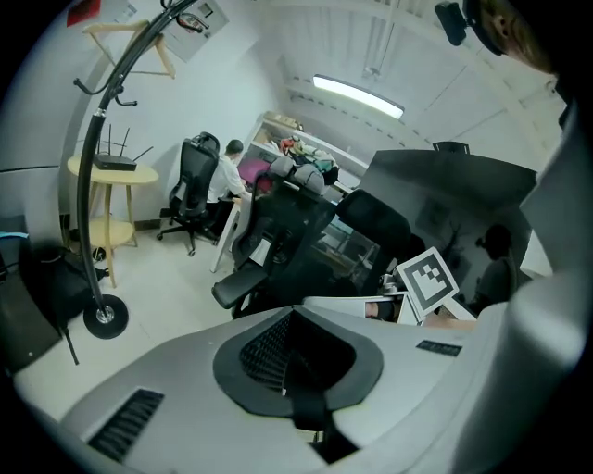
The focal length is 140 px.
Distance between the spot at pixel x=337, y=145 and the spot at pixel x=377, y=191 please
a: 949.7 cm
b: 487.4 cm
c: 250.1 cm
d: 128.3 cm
c
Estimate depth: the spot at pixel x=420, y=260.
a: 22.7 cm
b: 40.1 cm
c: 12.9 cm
c
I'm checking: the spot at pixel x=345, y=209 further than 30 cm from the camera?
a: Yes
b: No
a
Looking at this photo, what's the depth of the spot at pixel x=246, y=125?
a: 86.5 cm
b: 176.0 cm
b
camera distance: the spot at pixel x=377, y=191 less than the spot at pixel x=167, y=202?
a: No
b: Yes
b
